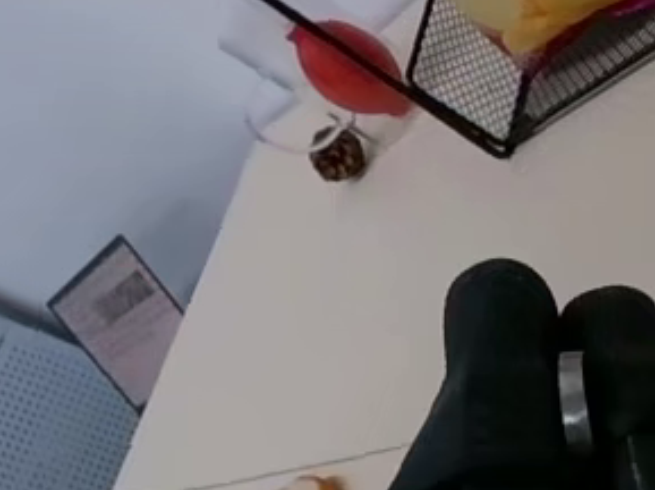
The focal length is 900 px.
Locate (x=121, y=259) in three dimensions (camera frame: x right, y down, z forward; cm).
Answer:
(-25.7, 2.0, 118.2)

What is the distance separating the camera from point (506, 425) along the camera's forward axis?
2.73 inches

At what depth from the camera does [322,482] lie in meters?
0.439

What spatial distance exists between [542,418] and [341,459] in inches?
15.66

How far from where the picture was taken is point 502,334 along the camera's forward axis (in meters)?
0.084

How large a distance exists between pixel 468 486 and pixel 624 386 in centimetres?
1.7

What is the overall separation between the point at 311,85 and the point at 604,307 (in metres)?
0.538

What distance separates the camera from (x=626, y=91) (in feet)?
1.270

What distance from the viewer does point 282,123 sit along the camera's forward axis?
3.009ft

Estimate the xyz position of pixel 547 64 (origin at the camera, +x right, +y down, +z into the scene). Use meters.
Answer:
(0.114, -0.093, 0.453)

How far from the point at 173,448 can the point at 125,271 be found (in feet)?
1.687

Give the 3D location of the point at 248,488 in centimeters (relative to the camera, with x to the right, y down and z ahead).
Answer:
(-4.6, 14.6, 54.0)

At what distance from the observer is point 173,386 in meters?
0.795

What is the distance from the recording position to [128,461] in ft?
2.618

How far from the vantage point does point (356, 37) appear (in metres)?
0.587

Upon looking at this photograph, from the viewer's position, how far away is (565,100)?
41.8cm
